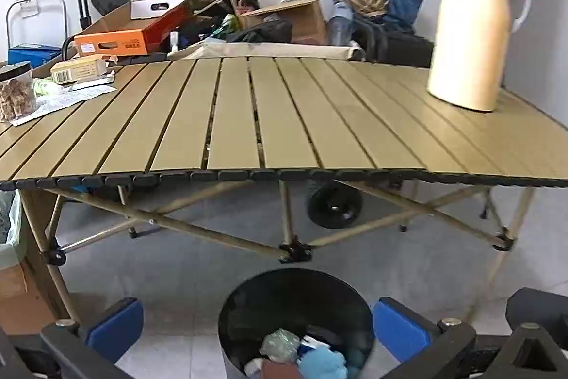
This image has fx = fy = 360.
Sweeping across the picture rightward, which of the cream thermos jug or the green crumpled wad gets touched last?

The cream thermos jug

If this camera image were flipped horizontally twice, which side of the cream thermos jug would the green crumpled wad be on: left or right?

Left

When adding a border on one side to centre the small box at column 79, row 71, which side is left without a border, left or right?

Right

